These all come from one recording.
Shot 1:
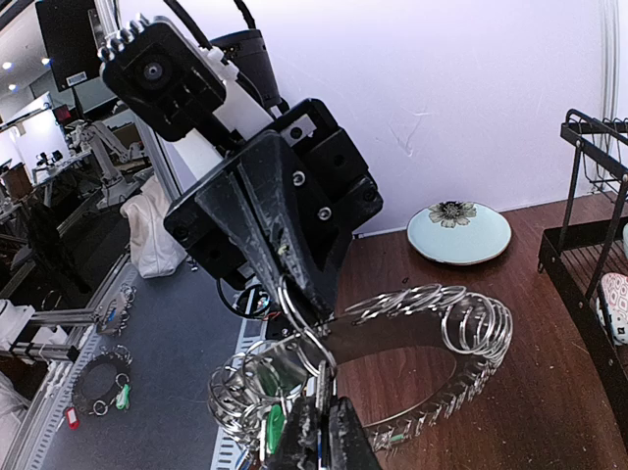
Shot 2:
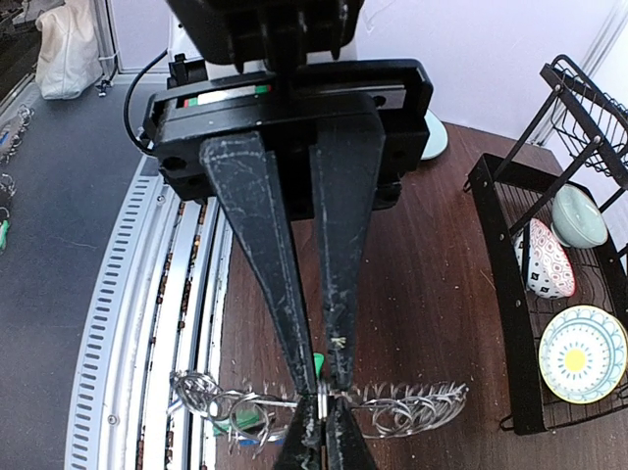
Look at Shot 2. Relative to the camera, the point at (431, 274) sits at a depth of 41.0 cm.
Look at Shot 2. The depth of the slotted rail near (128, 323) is 30.7 cm.
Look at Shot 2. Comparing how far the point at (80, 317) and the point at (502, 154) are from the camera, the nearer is the point at (80, 317).
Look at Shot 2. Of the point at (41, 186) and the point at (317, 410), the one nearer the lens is the point at (317, 410).
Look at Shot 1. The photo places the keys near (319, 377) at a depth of 9.3 cm.
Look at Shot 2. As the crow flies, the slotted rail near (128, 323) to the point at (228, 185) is 30.1 cm.
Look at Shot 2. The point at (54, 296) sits 30.0 cm from the camera.
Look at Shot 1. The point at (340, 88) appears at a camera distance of 58.2 cm.
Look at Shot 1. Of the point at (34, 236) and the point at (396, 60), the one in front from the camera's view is the point at (396, 60).
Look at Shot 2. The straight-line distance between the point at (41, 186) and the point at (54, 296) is 19.3 cm.
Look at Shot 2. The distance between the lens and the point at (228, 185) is 9.1 cm.
